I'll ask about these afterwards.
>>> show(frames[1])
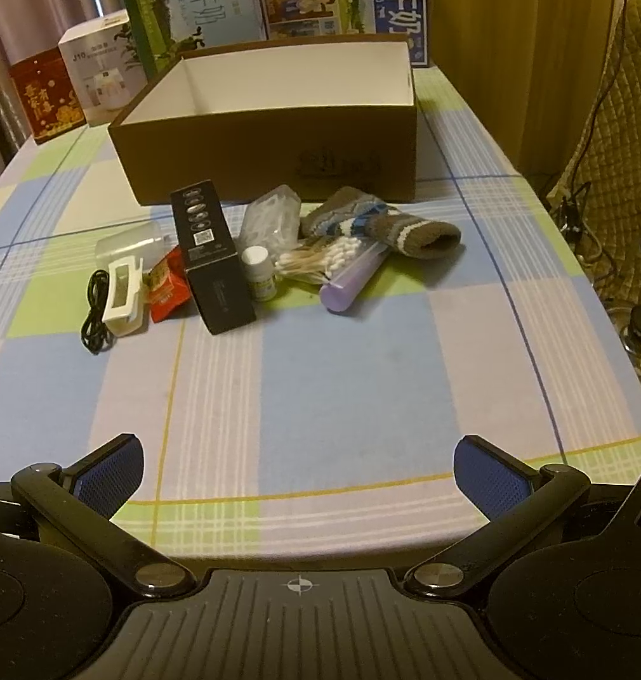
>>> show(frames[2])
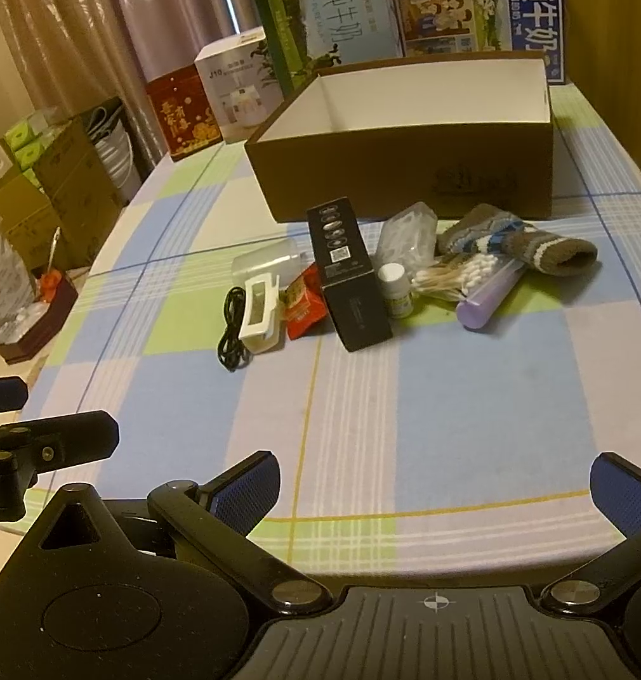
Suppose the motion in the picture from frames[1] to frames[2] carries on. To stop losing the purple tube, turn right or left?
right
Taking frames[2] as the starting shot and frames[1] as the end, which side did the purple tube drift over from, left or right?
right
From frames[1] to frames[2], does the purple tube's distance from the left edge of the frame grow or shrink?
grow
